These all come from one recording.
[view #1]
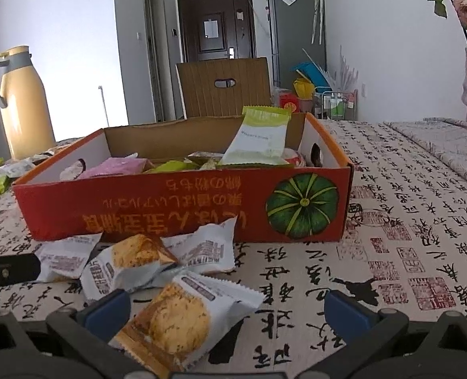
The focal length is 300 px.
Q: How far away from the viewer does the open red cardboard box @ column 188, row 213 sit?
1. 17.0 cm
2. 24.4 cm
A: 2.
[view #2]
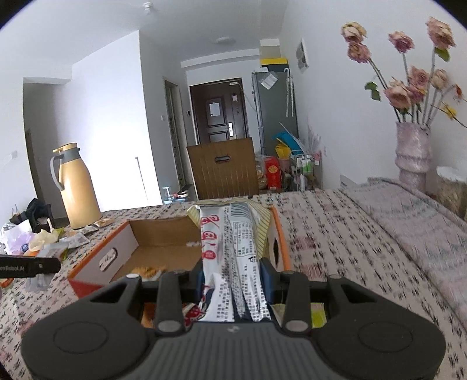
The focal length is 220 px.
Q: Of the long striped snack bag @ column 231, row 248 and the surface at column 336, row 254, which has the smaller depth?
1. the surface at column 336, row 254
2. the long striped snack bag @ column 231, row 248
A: 2.
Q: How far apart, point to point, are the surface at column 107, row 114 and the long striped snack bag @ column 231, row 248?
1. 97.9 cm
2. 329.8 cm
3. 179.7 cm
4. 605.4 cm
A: 2.
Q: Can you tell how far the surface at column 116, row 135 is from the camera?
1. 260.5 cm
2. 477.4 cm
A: 1.
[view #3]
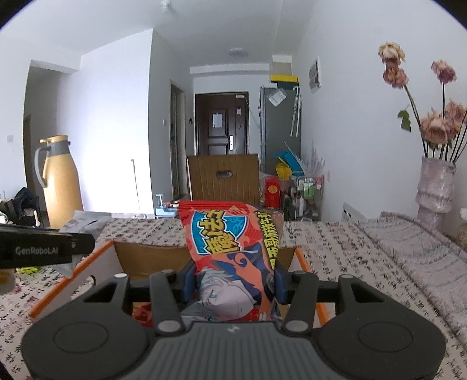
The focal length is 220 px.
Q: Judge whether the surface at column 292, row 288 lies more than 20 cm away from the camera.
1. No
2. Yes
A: 1.
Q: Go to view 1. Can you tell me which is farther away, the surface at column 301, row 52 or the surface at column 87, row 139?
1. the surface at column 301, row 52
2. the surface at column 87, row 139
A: 1.
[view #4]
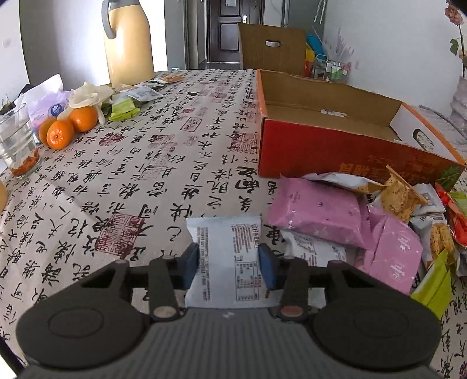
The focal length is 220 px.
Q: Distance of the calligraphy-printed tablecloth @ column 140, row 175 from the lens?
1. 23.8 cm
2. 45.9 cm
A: 1.
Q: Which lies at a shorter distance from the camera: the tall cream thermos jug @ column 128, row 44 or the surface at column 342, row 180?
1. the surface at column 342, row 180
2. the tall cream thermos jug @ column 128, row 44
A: 1.
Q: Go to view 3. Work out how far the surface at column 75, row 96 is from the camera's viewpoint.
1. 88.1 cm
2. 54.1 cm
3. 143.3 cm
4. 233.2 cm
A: 4.
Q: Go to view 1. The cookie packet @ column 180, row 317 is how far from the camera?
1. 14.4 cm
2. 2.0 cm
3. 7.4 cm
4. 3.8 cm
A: 1.
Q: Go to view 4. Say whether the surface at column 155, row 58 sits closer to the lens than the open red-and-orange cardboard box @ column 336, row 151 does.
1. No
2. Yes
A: 1.
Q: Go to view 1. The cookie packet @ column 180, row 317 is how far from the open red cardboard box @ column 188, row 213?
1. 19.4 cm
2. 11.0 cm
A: 2.
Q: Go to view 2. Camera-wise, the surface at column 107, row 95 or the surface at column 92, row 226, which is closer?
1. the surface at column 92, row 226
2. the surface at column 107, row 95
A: 1.
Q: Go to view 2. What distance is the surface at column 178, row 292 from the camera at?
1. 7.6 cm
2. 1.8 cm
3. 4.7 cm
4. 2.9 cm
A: 1.
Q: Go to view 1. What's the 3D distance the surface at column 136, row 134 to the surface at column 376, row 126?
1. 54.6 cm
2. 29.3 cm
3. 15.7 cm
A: 1.
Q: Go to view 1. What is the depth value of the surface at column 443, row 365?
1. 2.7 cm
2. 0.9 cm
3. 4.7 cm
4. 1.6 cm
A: 3.
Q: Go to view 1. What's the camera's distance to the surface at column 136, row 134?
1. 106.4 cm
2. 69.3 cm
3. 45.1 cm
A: 3.
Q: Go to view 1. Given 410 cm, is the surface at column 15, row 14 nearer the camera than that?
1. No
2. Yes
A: 2.
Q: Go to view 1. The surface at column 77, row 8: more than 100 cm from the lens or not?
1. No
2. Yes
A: 2.
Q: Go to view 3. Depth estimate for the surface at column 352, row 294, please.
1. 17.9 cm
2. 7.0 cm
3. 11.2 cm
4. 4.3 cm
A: 2.
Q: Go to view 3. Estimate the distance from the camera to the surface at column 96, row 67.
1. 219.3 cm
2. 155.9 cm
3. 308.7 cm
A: 1.
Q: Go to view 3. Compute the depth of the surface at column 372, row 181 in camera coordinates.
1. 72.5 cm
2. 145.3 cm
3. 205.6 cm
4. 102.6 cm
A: 4.
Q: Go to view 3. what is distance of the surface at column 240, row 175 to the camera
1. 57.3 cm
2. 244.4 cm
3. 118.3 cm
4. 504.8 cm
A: 3.
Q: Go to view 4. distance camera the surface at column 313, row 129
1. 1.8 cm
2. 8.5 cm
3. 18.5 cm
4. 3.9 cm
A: 3.
